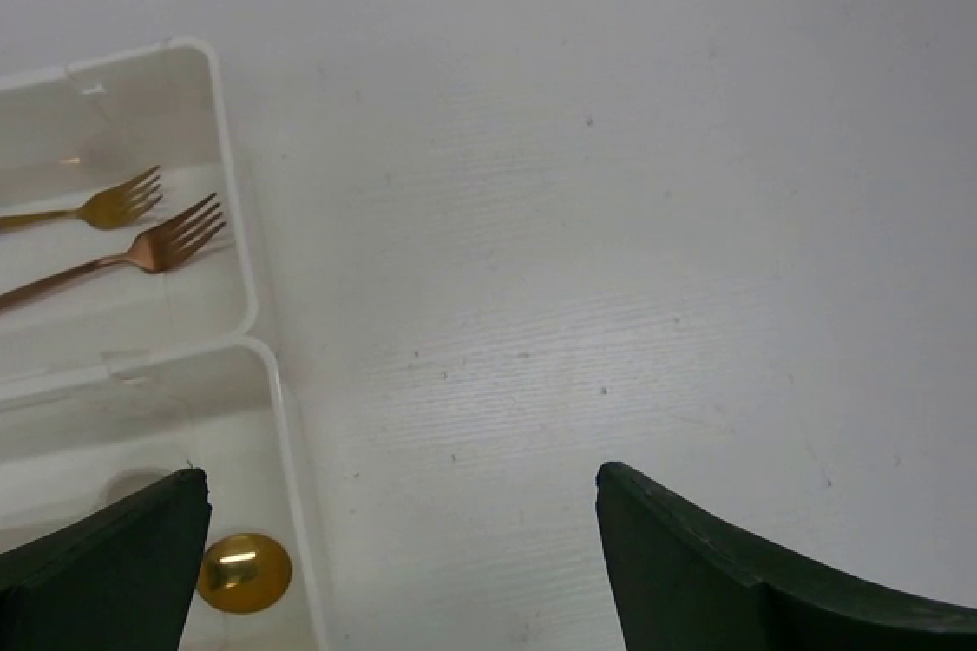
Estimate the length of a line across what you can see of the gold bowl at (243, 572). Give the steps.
Real size ~ 4.0 cm
Opposite edges: (245, 533), (245, 613)
Size in the image = 613 - 533 = 80 px
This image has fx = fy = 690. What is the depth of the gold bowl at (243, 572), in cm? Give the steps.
Distance from the camera = focal length * real size / size in the image = 690 * 4.0 / 80 = 34.5 cm
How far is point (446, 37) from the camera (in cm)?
39.9
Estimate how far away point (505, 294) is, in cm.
37.4
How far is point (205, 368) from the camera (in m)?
0.295
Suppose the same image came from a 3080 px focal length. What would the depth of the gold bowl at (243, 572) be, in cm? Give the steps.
Distance from the camera = focal length * real size / size in the image = 3080 * 4.0 / 80 = 154.0 cm
